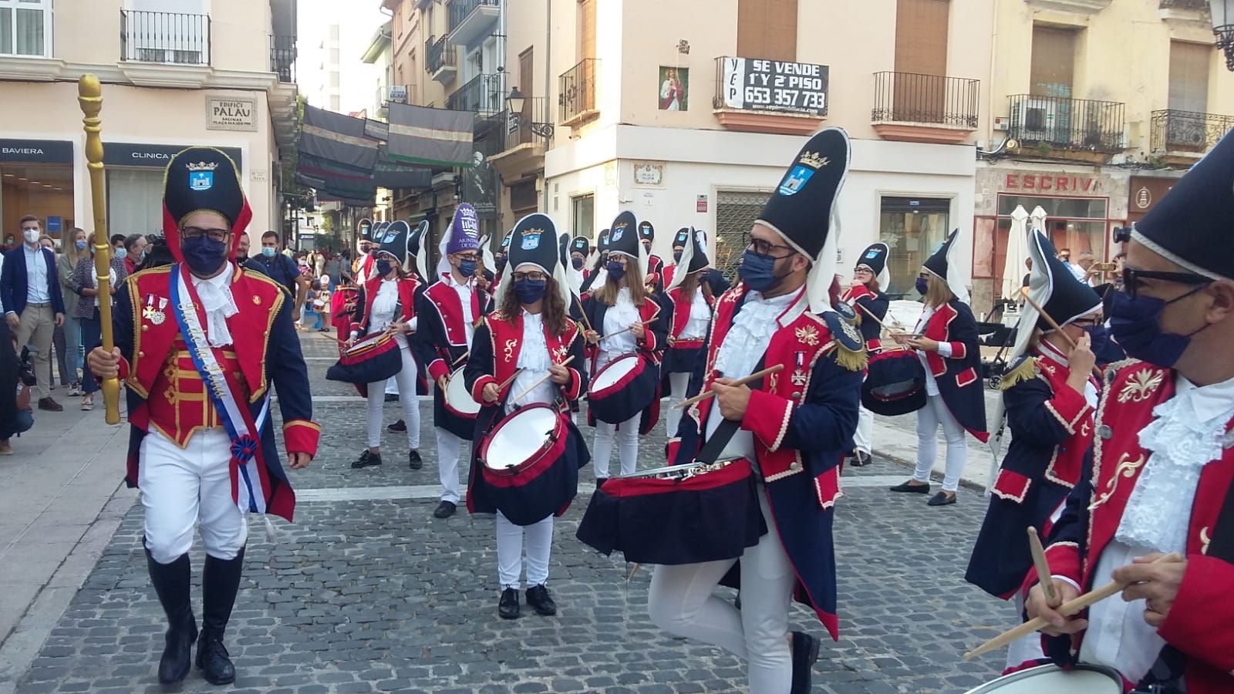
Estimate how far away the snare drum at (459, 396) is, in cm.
675.4
